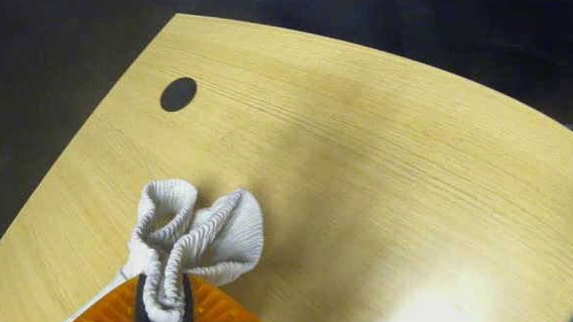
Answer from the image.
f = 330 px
(1) Which sits in front relative to the camera, point [316, 134] or point [138, 63]?
Options: point [316, 134] | point [138, 63]
Solution: point [316, 134]
(2) Measure how far point [342, 320] and point [11, 9] are from each other.
Options: 50 centimetres | 79 centimetres
Solution: 50 centimetres
(3) Not the pixel distance, the real one: how far is point [316, 134] from point [288, 259]?
Options: 4 centimetres | 3 centimetres | 11 centimetres | 7 centimetres
Solution: 11 centimetres
(4) What is the distance between the camera and point [342, 320]?
Options: 35 centimetres | 18 centimetres
Solution: 18 centimetres
(5) Is point [288, 259] less than 10 centimetres out from the lens?
Options: No | Yes
Solution: No
